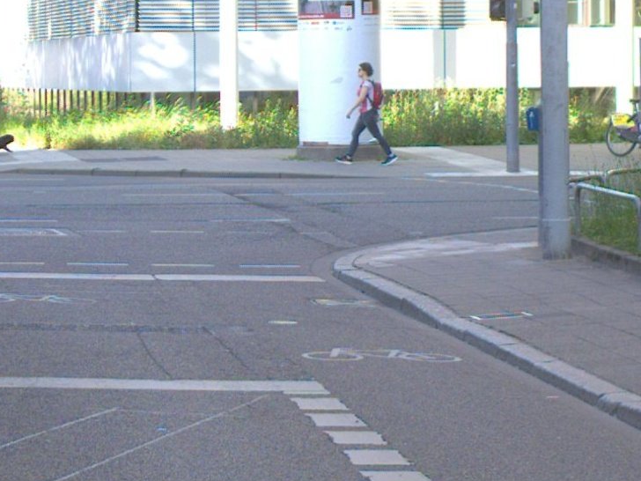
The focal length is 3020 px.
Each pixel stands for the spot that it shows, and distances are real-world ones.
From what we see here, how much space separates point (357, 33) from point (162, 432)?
115 feet

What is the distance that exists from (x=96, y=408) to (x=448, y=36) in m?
45.9

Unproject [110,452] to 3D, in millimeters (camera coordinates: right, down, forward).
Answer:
(-860, 861, 12384)

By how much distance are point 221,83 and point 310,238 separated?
30.6m

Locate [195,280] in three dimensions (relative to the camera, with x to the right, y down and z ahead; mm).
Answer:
(-960, 307, 23161)

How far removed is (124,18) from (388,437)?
2033 inches

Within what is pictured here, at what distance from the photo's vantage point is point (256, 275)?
78.3 feet

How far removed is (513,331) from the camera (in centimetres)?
1852

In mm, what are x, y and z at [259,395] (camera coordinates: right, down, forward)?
(-306, 758, 14978)

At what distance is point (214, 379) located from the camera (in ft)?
51.4

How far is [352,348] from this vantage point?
17.9m

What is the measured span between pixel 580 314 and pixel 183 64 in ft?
129

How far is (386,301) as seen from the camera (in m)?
22.0

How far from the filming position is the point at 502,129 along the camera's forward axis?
172ft

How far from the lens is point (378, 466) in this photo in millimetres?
12197

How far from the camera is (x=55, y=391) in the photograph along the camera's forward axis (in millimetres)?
14803

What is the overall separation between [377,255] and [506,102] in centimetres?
2741

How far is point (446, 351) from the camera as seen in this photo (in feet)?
58.4
